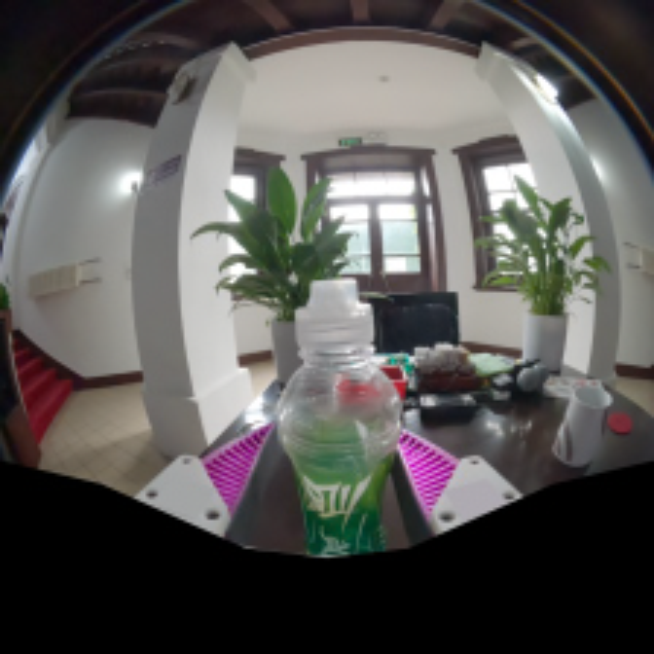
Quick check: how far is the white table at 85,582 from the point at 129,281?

no white table visible

In terms of distance from the camera, does the table at 521,433 exceed the point at 418,159? Answer yes or no.

no

Please tell me the depth of the point at 497,299 as seen from the camera.

roughly 284 centimeters

So which is further, the point at 518,302 or the point at 246,401?

the point at 518,302

